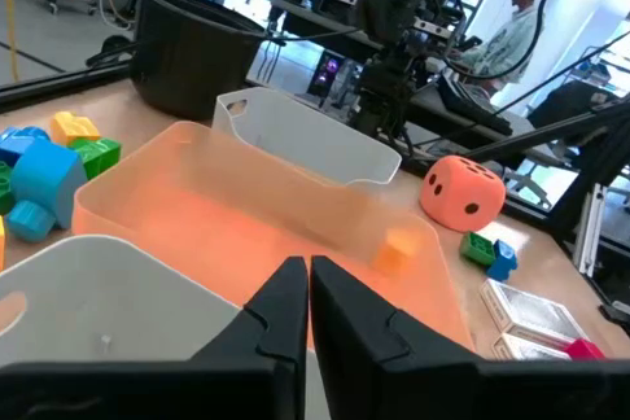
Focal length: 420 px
axial distance tip to the blue brick at (48, 176):
0.157 m
the yellow brick at (71, 127) distance (gripper tips):
0.337 m
